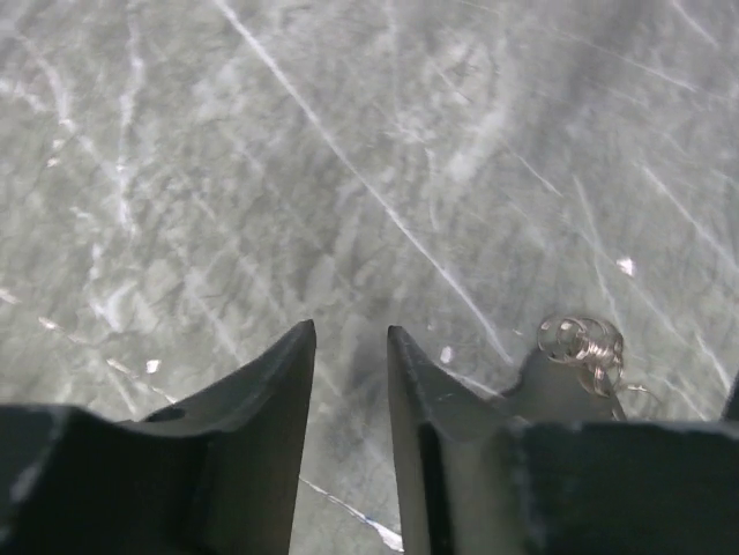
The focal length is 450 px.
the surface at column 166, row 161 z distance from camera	238 millimetres
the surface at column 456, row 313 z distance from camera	227 millimetres
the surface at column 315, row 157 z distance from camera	241 millimetres
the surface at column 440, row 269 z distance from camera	231 millimetres
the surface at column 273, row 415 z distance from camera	83 millimetres
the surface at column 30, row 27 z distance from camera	250 millimetres
